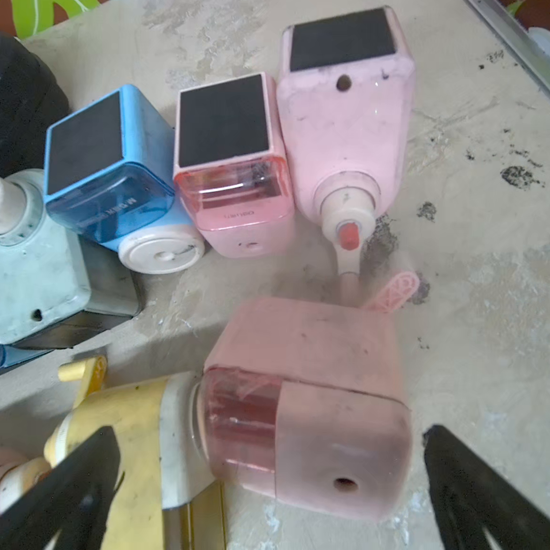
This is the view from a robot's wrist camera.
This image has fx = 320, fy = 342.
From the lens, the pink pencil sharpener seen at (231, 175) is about 14.5 centimeters away.
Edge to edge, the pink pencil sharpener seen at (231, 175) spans 5.2 centimeters.
